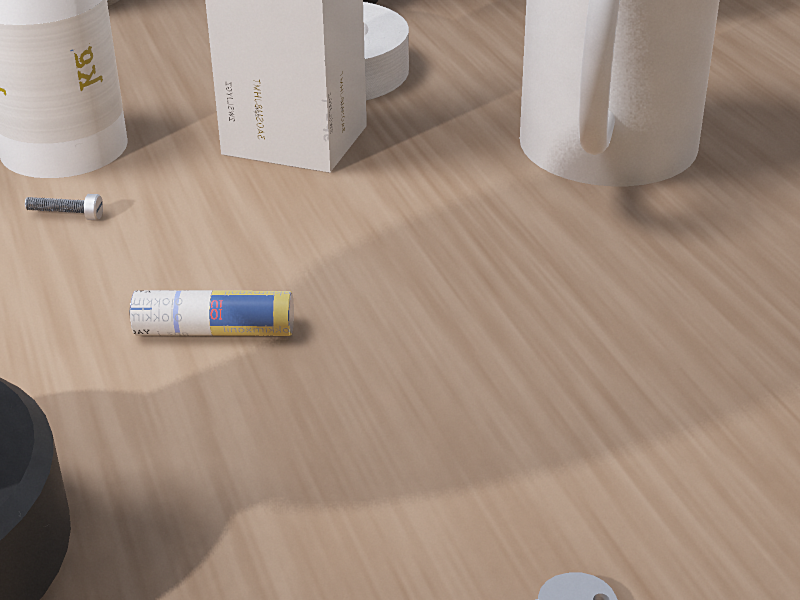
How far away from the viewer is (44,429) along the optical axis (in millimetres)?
325

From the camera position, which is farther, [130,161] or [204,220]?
[130,161]

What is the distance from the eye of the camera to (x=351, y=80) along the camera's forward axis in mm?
497

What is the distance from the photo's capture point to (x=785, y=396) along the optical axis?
1.257ft

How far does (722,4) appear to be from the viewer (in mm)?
624

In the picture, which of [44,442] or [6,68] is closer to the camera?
[44,442]

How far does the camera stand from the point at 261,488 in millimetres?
354

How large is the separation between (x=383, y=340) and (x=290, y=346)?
29 mm

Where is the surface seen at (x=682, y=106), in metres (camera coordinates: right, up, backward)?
(0.104, 0.071, -0.473)

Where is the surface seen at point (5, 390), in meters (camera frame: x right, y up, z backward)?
(-0.102, -0.023, -0.334)

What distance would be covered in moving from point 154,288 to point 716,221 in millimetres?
200

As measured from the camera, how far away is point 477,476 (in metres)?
0.357

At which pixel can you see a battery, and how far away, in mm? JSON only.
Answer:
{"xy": [212, 313], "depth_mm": 401}

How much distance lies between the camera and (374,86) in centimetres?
54.3

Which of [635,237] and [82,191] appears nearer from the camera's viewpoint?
[635,237]

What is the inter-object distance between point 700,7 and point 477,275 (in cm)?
12.4

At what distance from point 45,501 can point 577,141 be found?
24.9 cm

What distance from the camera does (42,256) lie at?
1.473 ft
